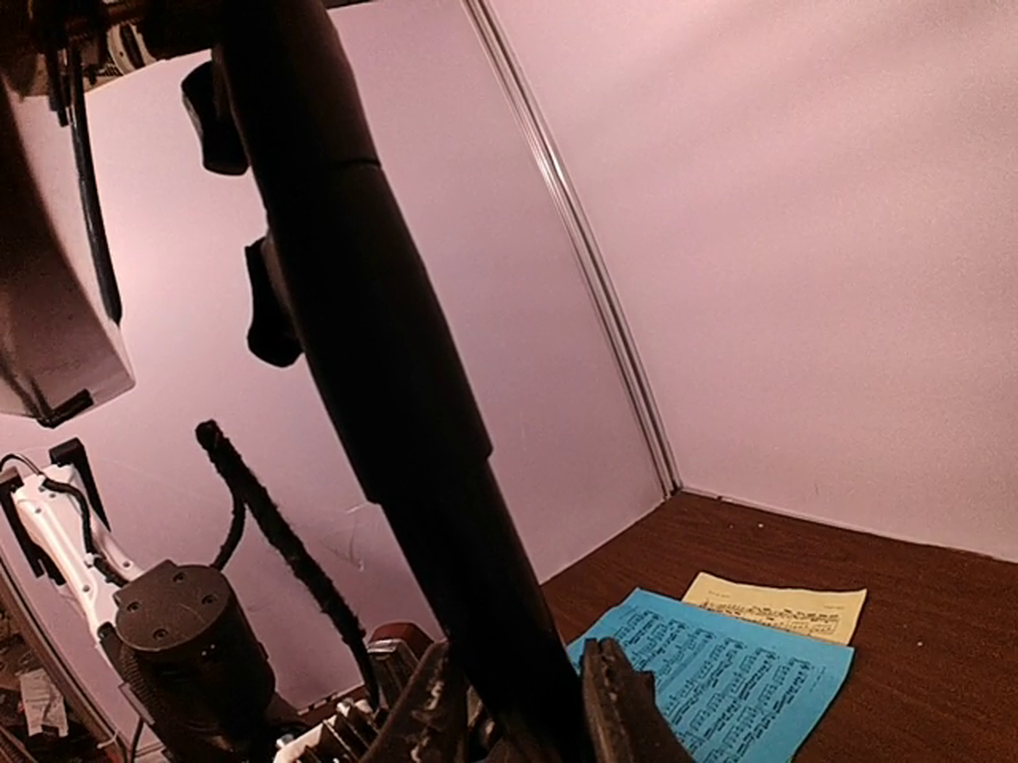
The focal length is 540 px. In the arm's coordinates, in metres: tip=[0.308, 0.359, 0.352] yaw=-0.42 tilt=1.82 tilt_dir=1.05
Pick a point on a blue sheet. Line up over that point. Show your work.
Blue sheet: pixel (743, 687)
Going straight down, the gripper lands: below the image
Error right in the image ~ 0.087 m
Error up in the image ~ 0.284 m
Image right, in the arm's axes = (cos(yaw), sin(yaw)) = (cos(-0.42), sin(-0.42)) = (0.913, -0.408)
Image up, in the arm's axes = (-sin(yaw), cos(yaw)) = (0.408, 0.913)
Move = error right * image right + error up * image up = 0.087 * (0.913, -0.408) + 0.284 * (0.408, 0.913) = (0.195, 0.224) m
Goal = tip + move = (0.308, 0.359) + (0.195, 0.224) = (0.503, 0.583) m
Length of the move = sqrt(0.195**2 + 0.224**2) = 0.297 m
Lined up already (within 0.02 m)? 0.297 >= 0.02, so no
